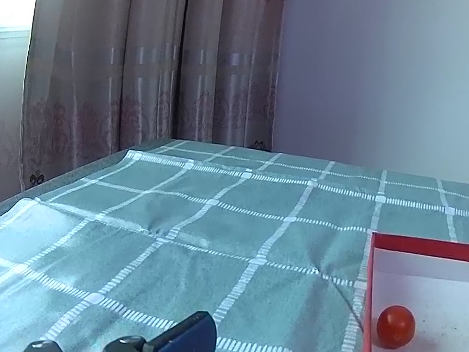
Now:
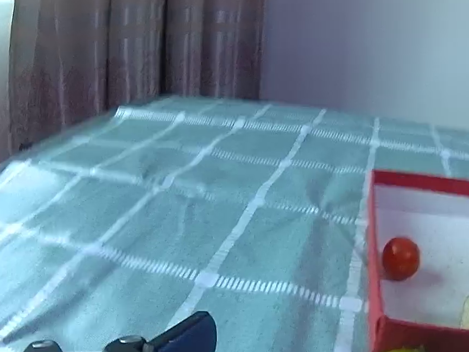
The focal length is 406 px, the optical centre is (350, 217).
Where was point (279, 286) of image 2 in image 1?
[274, 350]
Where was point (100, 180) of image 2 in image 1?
[106, 226]
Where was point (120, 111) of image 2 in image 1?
[130, 153]
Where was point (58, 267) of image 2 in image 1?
[62, 314]
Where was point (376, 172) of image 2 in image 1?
[378, 235]
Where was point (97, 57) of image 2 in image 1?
[111, 94]
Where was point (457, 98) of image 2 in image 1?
[467, 148]
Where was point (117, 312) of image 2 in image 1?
out of view
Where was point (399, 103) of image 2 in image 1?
[409, 153]
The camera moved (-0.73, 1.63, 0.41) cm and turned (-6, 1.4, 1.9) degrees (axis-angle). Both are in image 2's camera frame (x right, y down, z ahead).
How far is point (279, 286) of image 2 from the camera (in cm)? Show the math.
Same point in image 1: (274, 350)
Lens distortion: too large to triangulate
Estimated depth ≈ 23.6 cm
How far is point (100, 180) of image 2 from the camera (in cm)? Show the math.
Same point in image 1: (106, 226)
Lens distortion: too large to triangulate
Estimated depth ≈ 32.7 cm
